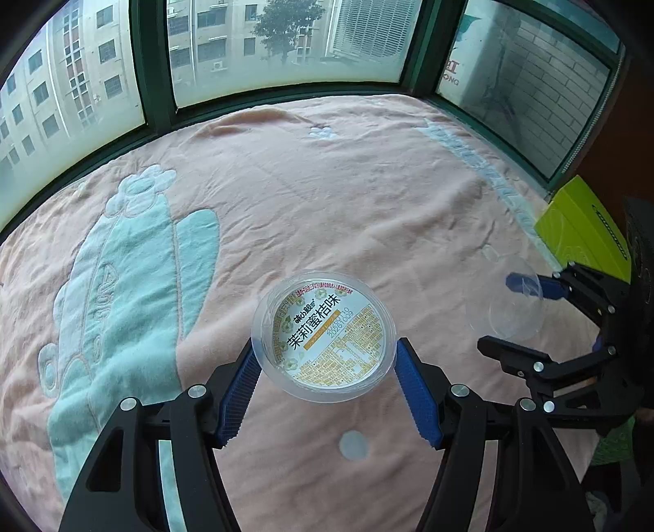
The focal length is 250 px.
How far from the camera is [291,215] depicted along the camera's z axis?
0.222 m

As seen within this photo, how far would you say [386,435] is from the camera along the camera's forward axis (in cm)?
13.7

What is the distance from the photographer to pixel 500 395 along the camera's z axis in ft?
0.503

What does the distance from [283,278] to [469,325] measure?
158mm

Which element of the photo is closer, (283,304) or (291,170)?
(283,304)

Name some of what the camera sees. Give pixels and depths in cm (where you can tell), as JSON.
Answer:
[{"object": "pink blanket", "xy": [327, 196], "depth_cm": 24.1}, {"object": "yellow-green box", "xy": [580, 230]}, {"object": "printed yellow-and-white label", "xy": [327, 334], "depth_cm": 11.7}]

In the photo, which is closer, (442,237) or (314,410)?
(314,410)

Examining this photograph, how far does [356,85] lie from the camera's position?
44.9cm

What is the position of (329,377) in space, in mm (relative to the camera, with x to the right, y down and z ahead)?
(1, 45, 108)

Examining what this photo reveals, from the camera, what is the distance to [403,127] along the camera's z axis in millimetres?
362

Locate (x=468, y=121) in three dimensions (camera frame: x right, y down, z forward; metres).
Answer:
(0.360, -0.397, 0.472)

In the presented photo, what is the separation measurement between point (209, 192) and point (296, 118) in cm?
19.7

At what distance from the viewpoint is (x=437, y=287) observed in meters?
0.200

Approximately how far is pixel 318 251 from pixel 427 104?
20.42 inches

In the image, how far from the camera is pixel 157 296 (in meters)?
0.166

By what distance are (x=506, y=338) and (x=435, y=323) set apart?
0.263ft

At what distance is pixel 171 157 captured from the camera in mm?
256
